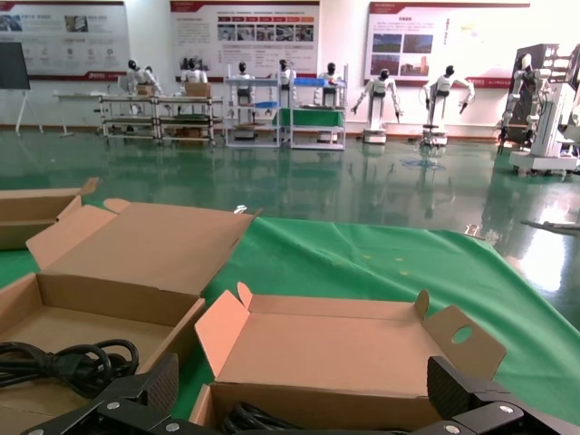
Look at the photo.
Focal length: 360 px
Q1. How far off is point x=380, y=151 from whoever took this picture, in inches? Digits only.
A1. 220.4

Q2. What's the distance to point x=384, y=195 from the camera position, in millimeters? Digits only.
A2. 3725

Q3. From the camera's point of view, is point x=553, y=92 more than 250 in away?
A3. No

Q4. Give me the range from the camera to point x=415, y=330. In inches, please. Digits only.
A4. 17.8

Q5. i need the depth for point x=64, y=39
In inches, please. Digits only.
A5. 239.7

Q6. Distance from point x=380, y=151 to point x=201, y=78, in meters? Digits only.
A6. 3.239

